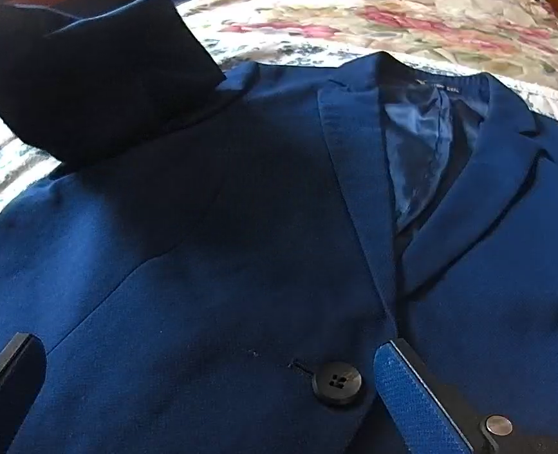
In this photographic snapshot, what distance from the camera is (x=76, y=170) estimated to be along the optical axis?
253 mm

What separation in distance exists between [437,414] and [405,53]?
1.817 ft

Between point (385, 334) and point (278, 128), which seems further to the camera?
point (278, 128)

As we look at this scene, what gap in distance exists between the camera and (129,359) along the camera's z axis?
13.7 centimetres

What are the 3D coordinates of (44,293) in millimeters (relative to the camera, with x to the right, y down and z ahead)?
(-107, 31, 159)

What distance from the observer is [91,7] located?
1.229 metres

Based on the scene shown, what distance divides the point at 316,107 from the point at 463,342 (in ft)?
0.817

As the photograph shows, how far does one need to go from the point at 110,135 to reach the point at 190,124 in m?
0.065

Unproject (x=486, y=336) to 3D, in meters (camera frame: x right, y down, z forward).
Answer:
(0.095, 0.048, 0.156)

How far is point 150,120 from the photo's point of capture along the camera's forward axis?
0.278 meters

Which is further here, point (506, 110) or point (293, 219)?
point (506, 110)

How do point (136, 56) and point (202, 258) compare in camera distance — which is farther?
point (136, 56)

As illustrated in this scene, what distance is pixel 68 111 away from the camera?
23.0 cm

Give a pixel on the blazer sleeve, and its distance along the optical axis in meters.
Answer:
(91, 88), 0.234 meters

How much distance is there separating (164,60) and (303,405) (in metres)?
0.255

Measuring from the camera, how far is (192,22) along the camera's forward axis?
2.351 ft

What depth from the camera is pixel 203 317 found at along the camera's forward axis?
0.159m

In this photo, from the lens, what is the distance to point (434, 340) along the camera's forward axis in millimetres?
155
